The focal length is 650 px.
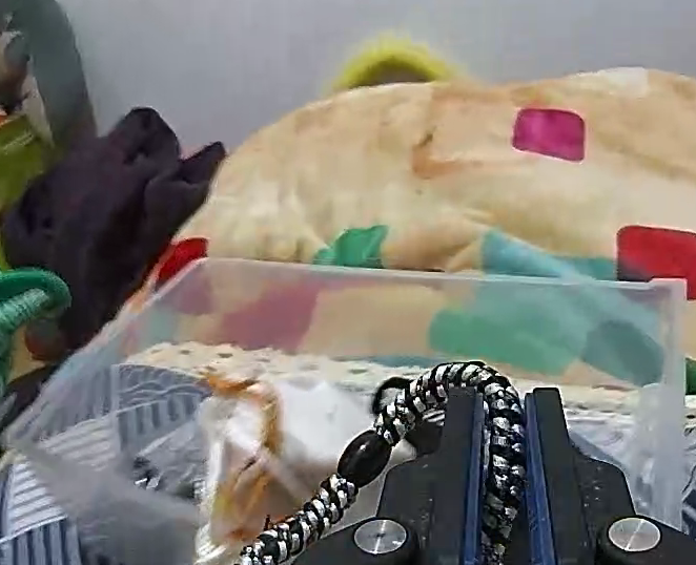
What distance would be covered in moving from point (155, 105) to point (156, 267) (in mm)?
1108

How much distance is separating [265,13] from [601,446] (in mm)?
1505

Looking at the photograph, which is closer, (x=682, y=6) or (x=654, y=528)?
(x=654, y=528)

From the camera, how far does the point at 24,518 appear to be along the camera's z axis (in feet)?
1.003

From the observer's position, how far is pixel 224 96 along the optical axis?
5.529 ft

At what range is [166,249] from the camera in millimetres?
802

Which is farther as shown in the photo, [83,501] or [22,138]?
[22,138]

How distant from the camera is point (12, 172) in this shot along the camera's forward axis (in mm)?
1553

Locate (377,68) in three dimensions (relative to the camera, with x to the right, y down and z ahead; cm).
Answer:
(6.0, -51.3, 151.1)

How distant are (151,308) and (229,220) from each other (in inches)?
17.20

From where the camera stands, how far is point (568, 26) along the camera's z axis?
1.377m

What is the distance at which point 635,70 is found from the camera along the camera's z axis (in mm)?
789

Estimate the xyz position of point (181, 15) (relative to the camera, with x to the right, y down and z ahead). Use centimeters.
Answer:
(-47.0, -69.0, 158.9)

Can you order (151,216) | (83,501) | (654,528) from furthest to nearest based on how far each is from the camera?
1. (151,216)
2. (83,501)
3. (654,528)

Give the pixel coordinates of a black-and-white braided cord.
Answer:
(339, 489)

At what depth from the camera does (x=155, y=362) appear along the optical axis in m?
0.330

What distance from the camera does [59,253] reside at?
0.829m

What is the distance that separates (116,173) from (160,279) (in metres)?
0.178
